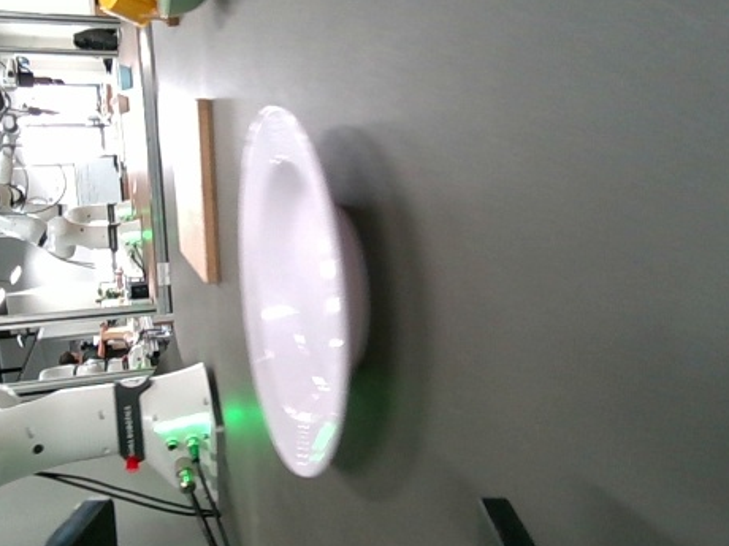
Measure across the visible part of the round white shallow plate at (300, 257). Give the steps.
True size ≈ 18.7 cm
Opposite edges: (292, 114), (316, 473)
Apparent size = sqrt((316 - 292)^2 + (473 - 114)^2) = 360 px
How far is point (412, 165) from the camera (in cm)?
27.0
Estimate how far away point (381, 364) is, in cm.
32.0
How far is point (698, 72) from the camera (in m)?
0.138
